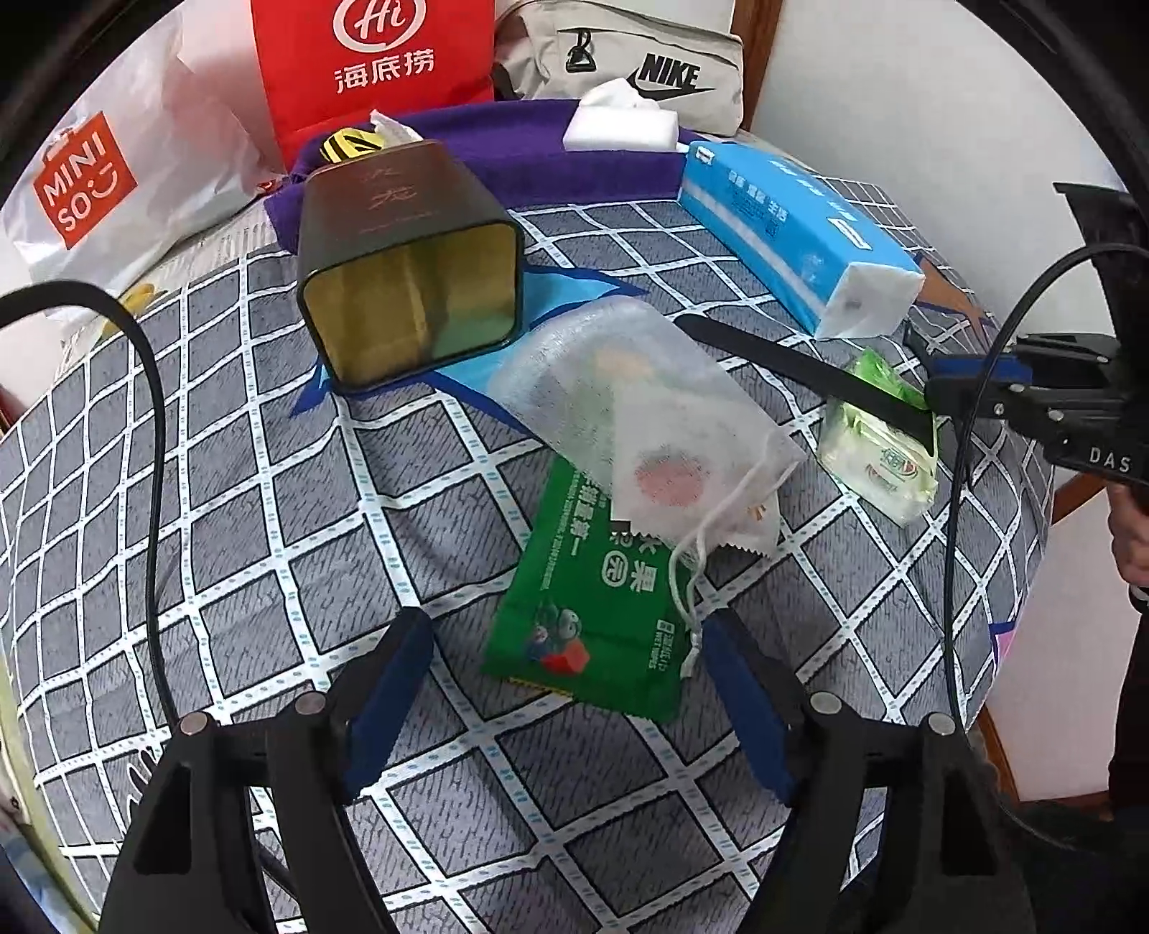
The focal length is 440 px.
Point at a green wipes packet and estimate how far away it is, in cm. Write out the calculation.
Pixel: (588, 623)
Edge pixels: (519, 564), (674, 610)
Size in pixels = √((674 - 519)² + (610 - 564)²) = 162 px
Real size ≈ 4.7 cm
Distance from the camera = focal length × real size / size in pixels = 440 × 4.7 / 162 = 12.8 cm
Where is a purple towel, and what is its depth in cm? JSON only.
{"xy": [508, 141], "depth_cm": 29.7}
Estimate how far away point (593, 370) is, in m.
0.166
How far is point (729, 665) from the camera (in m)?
0.092
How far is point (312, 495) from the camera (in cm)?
13.7
